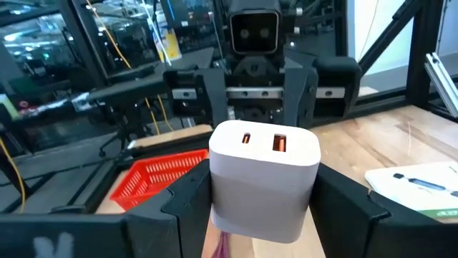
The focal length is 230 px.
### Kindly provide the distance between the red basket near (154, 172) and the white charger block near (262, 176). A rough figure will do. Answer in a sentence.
Measured point to point, the red basket near (154, 172) and the white charger block near (262, 176) are 42 cm apart.

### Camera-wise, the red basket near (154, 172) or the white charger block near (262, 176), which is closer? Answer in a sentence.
In the depth comparison of the red basket near (154, 172) and the white charger block near (262, 176), the closer one is the white charger block.

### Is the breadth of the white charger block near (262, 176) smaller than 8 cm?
Yes

